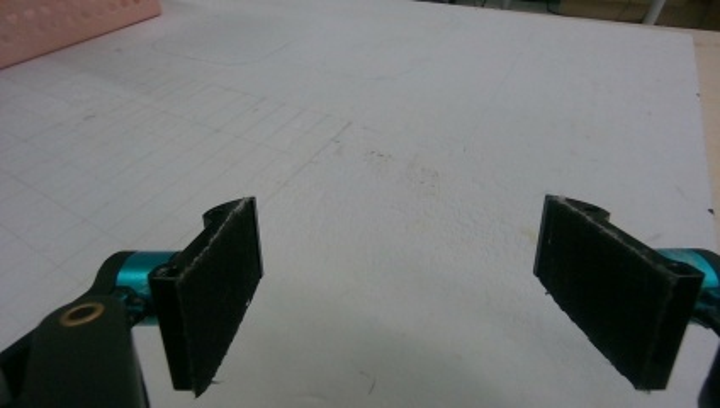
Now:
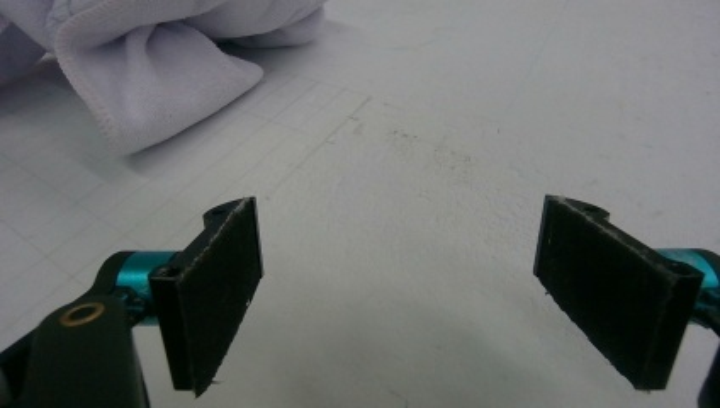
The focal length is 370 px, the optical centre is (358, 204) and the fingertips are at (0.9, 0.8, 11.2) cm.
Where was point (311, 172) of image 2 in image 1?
[296, 188]
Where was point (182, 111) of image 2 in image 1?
[180, 136]
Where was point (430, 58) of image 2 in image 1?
[406, 86]
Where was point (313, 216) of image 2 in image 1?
[297, 227]
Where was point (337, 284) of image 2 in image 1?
[318, 285]
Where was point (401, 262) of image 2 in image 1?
[374, 264]
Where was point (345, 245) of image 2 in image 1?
[325, 251]
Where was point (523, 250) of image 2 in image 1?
[481, 252]
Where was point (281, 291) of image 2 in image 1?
[269, 293]
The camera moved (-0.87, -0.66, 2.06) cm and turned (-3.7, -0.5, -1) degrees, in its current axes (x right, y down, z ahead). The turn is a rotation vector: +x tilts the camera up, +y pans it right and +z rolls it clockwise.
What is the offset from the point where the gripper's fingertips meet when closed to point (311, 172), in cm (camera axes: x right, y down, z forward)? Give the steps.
Match in image 1: (296, 188)
Lens distortion: small
With the camera's turn undone = (296, 188) rotated by (3.7, 0.5, 1) degrees = (300, 163)
Disparity in x = 300 - 311 = -11 px
Pixels from centre = 300 - 358 = -58 px
Depth = (focal length * move right - pixels from centre * move ahead) / disparity = (370 * (-0.87) - (-58) * 2.06) / (-11) = (-321.9 - (-119.48)) / (-11) = -202.42 / (-11) = 18.4 cm
Right of the camera = (x - centre x) * depth / focal length = (311 - 358) * 18.4 / 370 = -2.3 cm
Down from the camera = (y - centre y) * depth / focal length = (172 - 204) * 18.4 / 370 = -1.6 cm
From the fingertips = (right, down, depth) - fingertips = (-2.3, -1.6, 18.4) - (0.9, 0.8, 11.2) = (-3.2, -2.4, 7.2) cm
Is that point where the fingertips would close? no
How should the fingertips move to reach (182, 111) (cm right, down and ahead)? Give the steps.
Match in image 1: (180, 136)
Lens distortion: small
With the camera's turn undone = (180, 136) rotated by (3.7, 0.5, 1) degrees = (183, 108)
Disparity in y = 108 - 111 = -3 px, too small to triangulate
Depth by eye: about 19.4 cm
Right of the camera = (x - centre x) * depth / focal length = (182 - 358) * 19.4 / 370 = -9.2 cm
Down from the camera = (y - centre y) * depth / focal length = (111 - 204) * 19.4 / 370 = -4.9 cm
From the fingertips = (right, down, depth) - fingertips = (-9.2, -4.9, 19.4) - (0.9, 0.8, 11.2) = (-10.1, -5.7, 8.2) cm
Is that point where the fingertips would close? no
